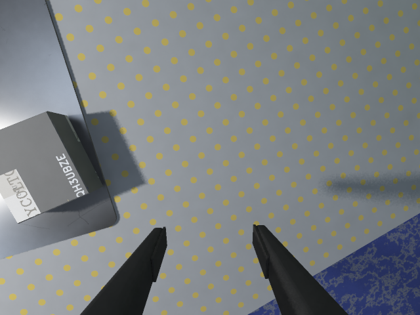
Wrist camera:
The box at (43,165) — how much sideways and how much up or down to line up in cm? left by 15.4 / up by 2.8
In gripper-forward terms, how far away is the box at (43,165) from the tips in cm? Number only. 6.5
